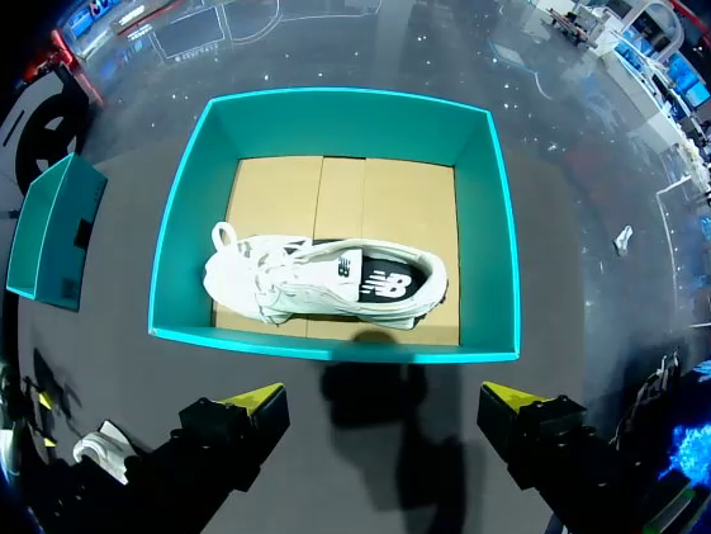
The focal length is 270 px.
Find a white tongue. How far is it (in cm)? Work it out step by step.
Location: (340, 275)
Opposite edges: (302, 275), (360, 275)
Span in the image = 360 - 302 = 58 px
Real span ~ 5.8 cm
Depth = focal length * real span / span in the image = 270 * 5.8 / 58 = 27.0 cm
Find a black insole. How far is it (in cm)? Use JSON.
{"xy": [387, 282], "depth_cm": 30.7}
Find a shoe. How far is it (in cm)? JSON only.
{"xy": [269, 278], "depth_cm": 25.9}
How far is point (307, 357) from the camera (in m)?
0.208
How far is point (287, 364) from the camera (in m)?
0.335
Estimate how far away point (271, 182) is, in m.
0.360
